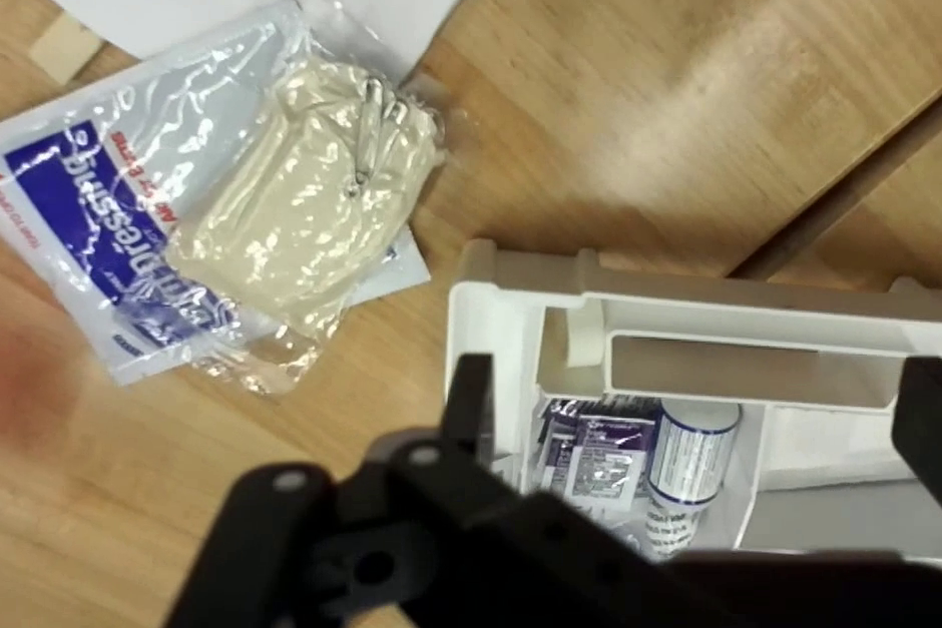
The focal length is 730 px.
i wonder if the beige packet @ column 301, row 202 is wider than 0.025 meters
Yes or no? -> Yes.
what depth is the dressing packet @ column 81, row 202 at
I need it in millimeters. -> Approximately 255 millimeters.
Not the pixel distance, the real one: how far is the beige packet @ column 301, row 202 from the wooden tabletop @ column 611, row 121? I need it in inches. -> Approximately 4.3 inches.
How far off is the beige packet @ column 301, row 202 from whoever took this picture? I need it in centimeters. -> Approximately 24.7 centimeters.
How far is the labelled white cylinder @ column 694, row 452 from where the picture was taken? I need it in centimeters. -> Approximately 29.2 centimeters.
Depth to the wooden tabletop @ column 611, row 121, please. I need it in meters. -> Approximately 0.258 meters.
